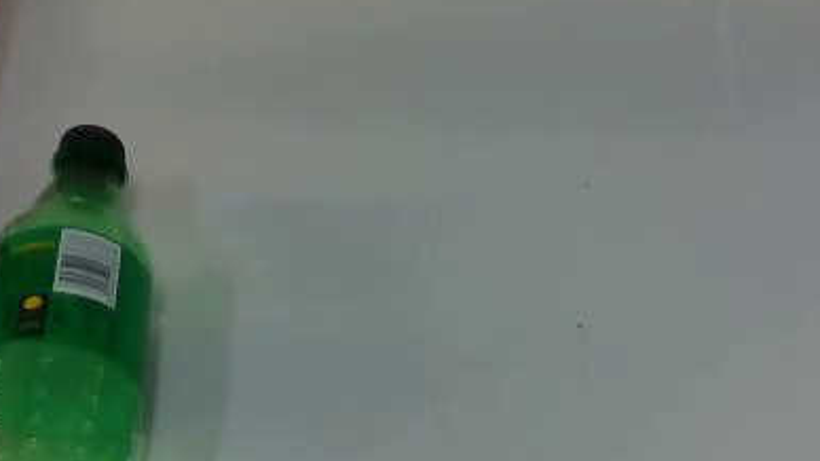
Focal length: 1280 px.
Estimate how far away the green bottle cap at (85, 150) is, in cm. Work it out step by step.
Physical span ~ 2.7 cm
Endpoints: (60, 145), (124, 158)
Span in the image = sqrt((124 - 60)**2 + (158 - 145)**2) = 65 px
Depth = focal length * physical span / span in the image = 1280 * 2.7 / 65 = 53.2 cm
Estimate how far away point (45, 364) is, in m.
0.453
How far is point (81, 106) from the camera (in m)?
0.641
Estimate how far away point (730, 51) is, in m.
0.648
